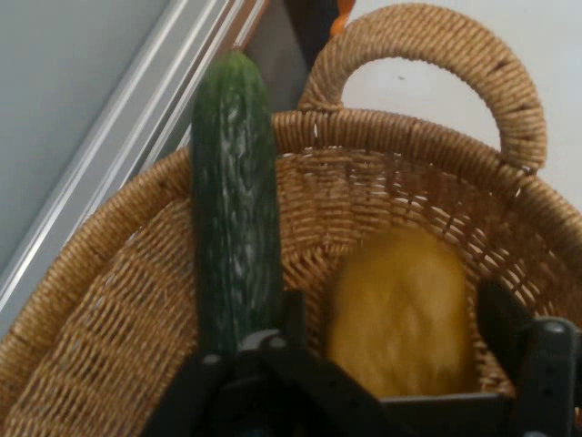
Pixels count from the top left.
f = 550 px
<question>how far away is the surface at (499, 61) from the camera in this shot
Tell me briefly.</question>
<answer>Looks like 8.2 in.</answer>
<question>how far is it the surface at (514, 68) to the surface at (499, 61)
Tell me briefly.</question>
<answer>0.2 in</answer>
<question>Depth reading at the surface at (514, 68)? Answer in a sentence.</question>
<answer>It's 8.2 in away.</answer>
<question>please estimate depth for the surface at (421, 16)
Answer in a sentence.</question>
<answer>Its depth is about 8.5 in.</answer>
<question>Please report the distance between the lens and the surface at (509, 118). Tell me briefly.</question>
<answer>Estimated at 8.3 in.</answer>
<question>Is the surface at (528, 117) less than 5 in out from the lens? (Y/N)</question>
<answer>N</answer>
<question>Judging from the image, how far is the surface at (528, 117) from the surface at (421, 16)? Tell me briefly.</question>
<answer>roughly 2.2 in</answer>
